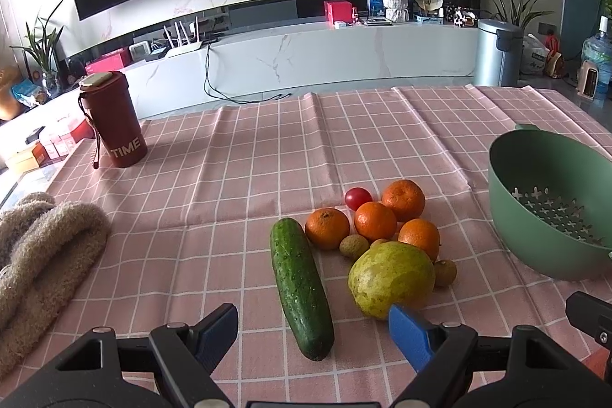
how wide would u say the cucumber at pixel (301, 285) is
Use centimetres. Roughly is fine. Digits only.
4
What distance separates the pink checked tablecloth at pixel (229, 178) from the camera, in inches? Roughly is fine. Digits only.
18
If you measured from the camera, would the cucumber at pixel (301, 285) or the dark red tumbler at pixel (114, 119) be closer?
cucumber
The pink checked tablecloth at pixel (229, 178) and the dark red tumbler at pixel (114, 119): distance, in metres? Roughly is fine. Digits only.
0.23
